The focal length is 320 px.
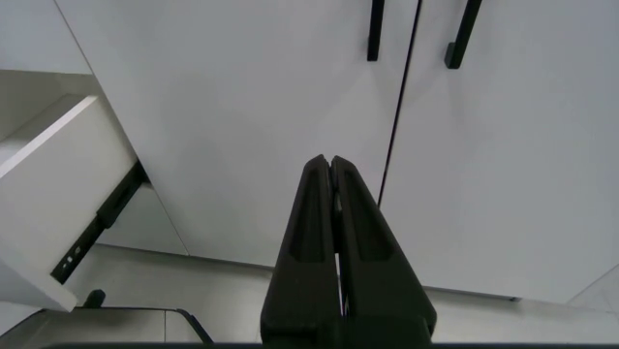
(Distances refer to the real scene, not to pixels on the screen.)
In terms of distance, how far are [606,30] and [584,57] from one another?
0.025 m

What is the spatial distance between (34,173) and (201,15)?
267 mm

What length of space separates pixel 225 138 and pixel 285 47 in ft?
0.537

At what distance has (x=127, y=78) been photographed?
15.74 inches

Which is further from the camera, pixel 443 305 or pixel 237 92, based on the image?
pixel 443 305

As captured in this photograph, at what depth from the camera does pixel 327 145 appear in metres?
0.421

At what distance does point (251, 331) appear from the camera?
0.683 metres

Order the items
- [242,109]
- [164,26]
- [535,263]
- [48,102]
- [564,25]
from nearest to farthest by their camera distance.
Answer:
1. [564,25]
2. [164,26]
3. [242,109]
4. [535,263]
5. [48,102]

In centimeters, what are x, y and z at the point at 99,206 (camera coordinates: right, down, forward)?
(-31.1, 4.7, 46.2)

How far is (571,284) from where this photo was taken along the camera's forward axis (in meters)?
0.557

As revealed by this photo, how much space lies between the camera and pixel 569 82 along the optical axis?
318mm

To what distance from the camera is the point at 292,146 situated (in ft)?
1.422

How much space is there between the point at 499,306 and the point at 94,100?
86.7 cm

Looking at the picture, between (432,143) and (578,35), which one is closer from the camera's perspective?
(578,35)

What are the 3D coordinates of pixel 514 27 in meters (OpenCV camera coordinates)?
(0.190, -0.136, 0.291)

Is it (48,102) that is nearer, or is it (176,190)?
(176,190)

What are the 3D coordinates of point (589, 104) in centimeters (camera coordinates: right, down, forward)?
(29.3, -7.4, 32.9)

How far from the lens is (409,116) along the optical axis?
0.373 meters

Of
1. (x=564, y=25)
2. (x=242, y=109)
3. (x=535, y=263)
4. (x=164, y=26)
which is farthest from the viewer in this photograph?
(x=535, y=263)

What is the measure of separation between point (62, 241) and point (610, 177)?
70.0 cm

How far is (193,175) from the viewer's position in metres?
0.511

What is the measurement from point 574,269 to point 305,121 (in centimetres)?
51.9

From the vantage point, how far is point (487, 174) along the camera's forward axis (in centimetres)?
41.4
